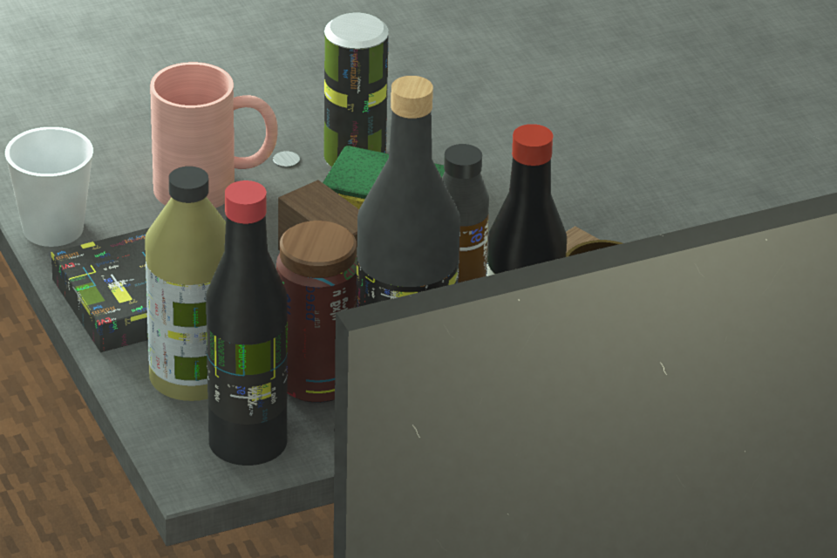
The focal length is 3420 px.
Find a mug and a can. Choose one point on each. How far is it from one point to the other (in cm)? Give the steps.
Mug: at (200, 126), depth ≈ 280.6 cm
Can: at (355, 85), depth ≈ 284.5 cm
Offset across the image ≈ 13.1 cm
Depth offset = 284.5 − 280.6 = 3.9 cm
Straight-line distance = √(offset across the image² + depth offset²) = √(13.1² + 3.9²) = 13.7 cm
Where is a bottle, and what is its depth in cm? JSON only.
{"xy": [181, 284], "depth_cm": 258.5}
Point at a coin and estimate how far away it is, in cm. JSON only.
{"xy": [286, 159], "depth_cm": 291.7}
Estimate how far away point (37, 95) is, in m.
2.992
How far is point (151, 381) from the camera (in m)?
2.668
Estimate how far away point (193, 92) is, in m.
2.863
